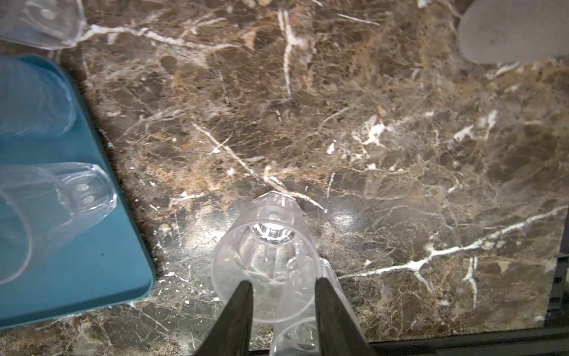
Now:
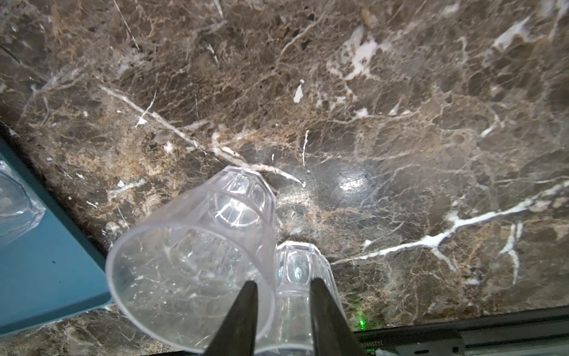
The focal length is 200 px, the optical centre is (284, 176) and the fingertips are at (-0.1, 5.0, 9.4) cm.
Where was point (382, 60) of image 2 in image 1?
[387, 136]
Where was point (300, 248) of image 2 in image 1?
[316, 261]
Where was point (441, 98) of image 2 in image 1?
[422, 164]
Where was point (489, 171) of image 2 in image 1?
[453, 216]
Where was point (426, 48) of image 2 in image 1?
[414, 133]
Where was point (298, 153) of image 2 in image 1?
[324, 188]
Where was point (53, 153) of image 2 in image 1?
[137, 164]
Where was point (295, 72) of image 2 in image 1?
[330, 135]
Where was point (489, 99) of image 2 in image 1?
[452, 168]
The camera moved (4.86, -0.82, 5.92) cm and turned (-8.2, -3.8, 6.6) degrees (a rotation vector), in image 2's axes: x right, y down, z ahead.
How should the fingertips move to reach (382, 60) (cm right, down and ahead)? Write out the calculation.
Match in image 1: (387, 136)
Lens distortion: small, but non-square pixels can throw off triangulation
Depth ~ 13.4 cm
Right of the camera ~ 6.6 cm
Down from the camera ~ -7.3 cm
From the fingertips = (right, down, depth) - fingertips = (6.6, -7.3, 13.4) - (-0.1, 5.0, 9.4) = (6.7, -12.3, 4.0) cm
Would closing now pinch that exact spot? no
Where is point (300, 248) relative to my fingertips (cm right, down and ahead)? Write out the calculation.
Match in image 1: (316, 261)
Lens distortion: small
With the camera's turn undone = (316, 261) rotated by (8.2, 3.8, -6.6) degrees = (336, 225)
Disparity in x = 336 - 300 = 36 px
Pixels from centre = 336 - 284 = 52 px
Depth = (focal length * move right - pixels from centre * move ahead) / disparity = (200 * 4.86 - 52 * 5.92) / 36 = (972 - 307.84) / 36 = 664.16 / 36 = 18.4 cm
Right of the camera ~ 1.5 cm
Down from the camera ~ 6.2 cm
From the fingertips = (right, down, depth) - fingertips = (1.5, 6.2, 18.4) - (-0.1, 5.0, 9.4) = (1.6, 1.2, 9.0) cm
Would closing now pinch that exact spot? no
